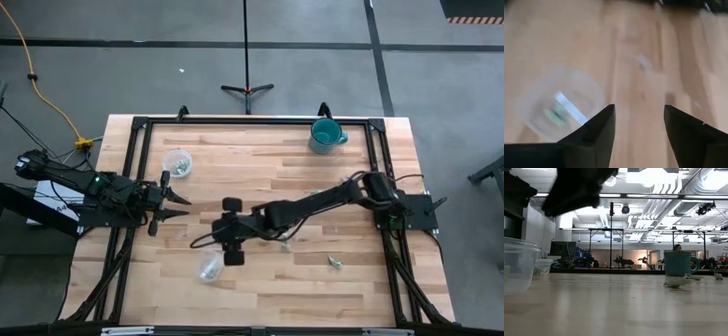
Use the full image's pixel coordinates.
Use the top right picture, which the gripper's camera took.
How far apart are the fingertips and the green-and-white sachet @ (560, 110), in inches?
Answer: 6.5 in from the fingertips.
